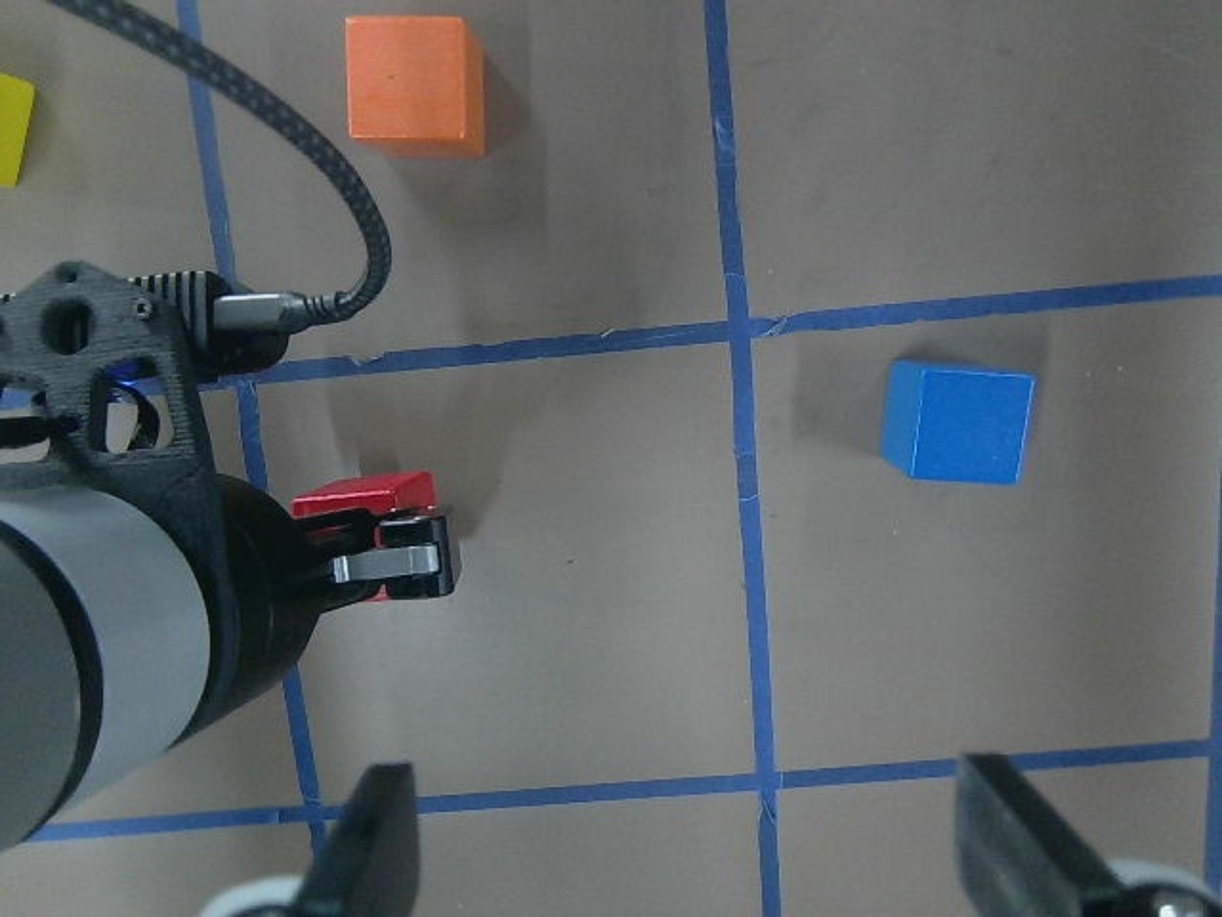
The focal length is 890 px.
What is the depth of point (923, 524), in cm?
44.3
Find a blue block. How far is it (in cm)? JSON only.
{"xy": [957, 421], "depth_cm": 38.4}
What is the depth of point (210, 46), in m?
0.411
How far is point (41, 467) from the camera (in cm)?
22.4
